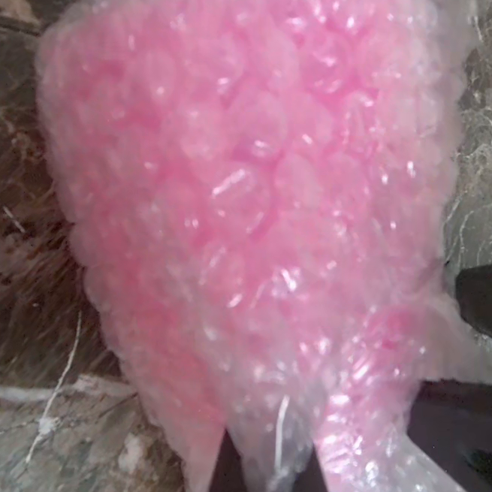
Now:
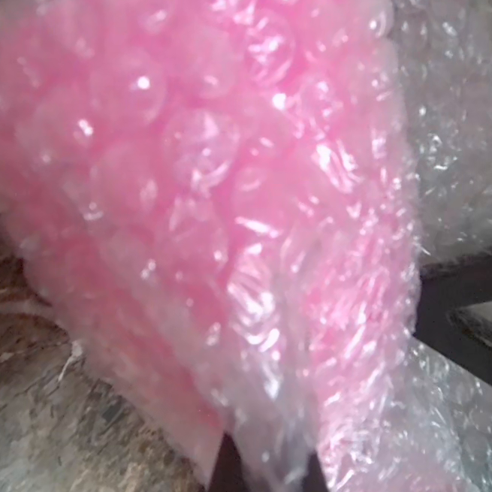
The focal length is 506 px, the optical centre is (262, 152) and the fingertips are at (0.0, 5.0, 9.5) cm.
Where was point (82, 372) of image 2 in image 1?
[51, 450]
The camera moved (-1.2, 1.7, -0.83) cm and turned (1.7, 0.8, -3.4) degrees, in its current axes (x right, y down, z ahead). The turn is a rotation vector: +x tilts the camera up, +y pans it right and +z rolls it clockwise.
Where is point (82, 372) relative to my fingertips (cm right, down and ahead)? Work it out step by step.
Same point in image 1: (51, 450)
Lens distortion: small
With the camera's turn undone = (51, 450) rotated by (-1.7, -0.8, 3.4) degrees = (21, 459)
Disparity in y = 459 - 372 = 87 px
Pixels from centre = 459 - 152 = 307 px
Depth = (focal length * move down - pixels from centre * move ahead) / disparity = (506 * 1.7 - 307 * (-0.83)) / 87 = (860.2 - (-254.81)) / 87 = 1115.01 / 87 = 12.8 cm
Right of the camera: about -4.6 cm
Down from the camera: about 5.3 cm
Offset = (right, down, depth) - fingertips = (-4.6, 5.3, 12.8) - (0.0, 5.0, 9.5) = (-4.6, 0.3, 3.3) cm
Would the fingertips close on that exact spot? no
